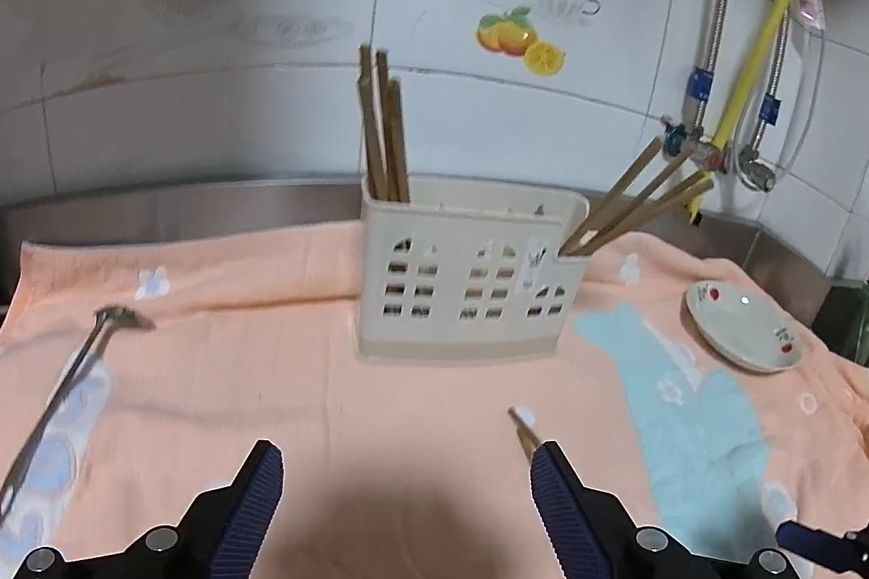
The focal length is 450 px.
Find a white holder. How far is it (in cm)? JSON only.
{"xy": [465, 278], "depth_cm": 34.0}
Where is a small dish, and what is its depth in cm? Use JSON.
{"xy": [745, 327], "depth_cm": 48.9}
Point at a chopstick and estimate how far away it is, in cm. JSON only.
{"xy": [575, 242], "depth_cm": 33.6}
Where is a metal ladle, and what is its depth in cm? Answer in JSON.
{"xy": [112, 317], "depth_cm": 33.0}
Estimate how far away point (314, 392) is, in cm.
34.4
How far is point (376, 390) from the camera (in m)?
0.355
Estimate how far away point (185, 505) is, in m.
0.249
